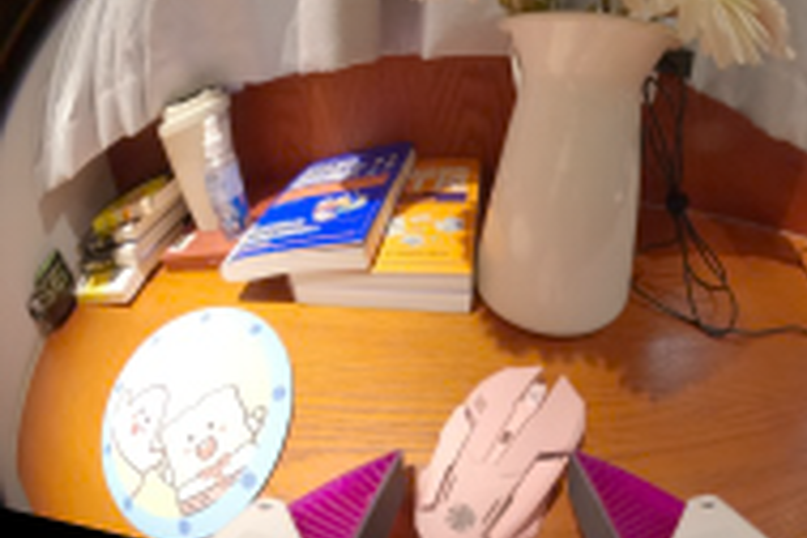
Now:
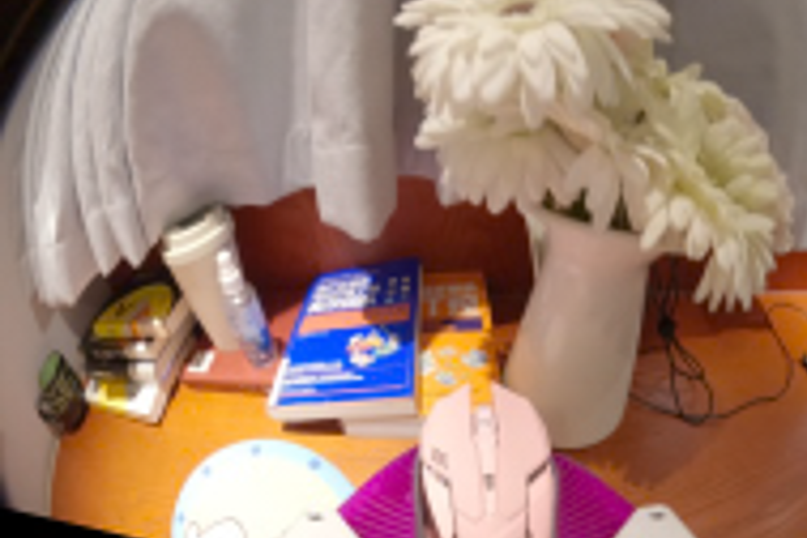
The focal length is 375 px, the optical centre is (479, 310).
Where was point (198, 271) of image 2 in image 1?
[188, 139]
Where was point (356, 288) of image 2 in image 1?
[342, 166]
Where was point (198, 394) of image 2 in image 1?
[174, 276]
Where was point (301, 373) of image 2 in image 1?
[263, 232]
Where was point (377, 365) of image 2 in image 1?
[338, 218]
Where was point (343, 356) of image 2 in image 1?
[308, 214]
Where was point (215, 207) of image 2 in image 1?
[214, 87]
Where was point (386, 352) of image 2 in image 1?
[351, 208]
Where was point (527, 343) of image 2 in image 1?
[501, 188]
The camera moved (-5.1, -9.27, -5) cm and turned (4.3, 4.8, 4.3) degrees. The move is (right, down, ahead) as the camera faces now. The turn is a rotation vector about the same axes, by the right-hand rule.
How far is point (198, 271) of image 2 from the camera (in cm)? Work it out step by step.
Match in image 1: (188, 139)
Lens distortion: too large to triangulate
Estimated depth: about 29.3 cm
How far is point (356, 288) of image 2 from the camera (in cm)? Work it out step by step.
Match in image 1: (342, 166)
Lens distortion: too large to triangulate
Estimated depth: about 42.1 cm
